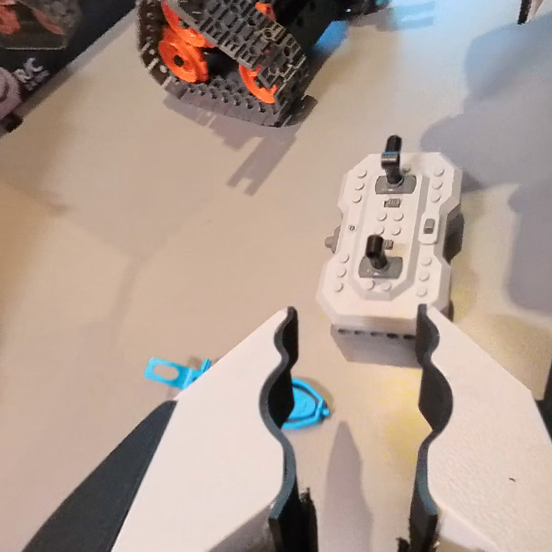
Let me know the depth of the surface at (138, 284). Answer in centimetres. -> around 30.2 centimetres
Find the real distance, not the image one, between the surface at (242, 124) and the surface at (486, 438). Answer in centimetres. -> around 31.3 centimetres
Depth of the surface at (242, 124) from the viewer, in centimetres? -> around 34.7 centimetres
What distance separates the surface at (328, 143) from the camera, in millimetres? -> around 305 millimetres
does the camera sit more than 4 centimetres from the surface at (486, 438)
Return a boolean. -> true
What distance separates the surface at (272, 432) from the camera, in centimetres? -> around 8.9 centimetres
